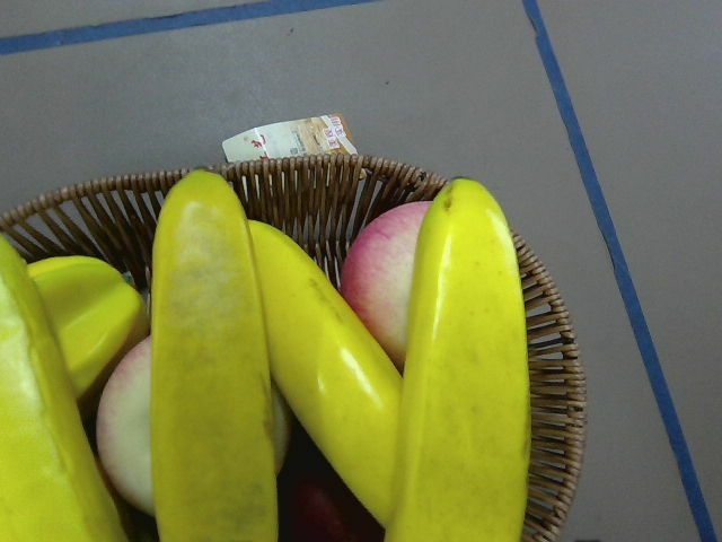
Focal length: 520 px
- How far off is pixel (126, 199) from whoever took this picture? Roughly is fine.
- 24 cm
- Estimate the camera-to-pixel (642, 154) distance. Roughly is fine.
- 33 cm
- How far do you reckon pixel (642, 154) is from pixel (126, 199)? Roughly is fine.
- 31 cm
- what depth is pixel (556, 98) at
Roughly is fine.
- 33 cm
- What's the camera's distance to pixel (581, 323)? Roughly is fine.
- 31 cm
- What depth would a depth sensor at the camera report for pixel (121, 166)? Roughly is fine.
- 28 cm
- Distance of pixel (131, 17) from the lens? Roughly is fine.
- 30 cm
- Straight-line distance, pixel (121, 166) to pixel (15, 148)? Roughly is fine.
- 5 cm
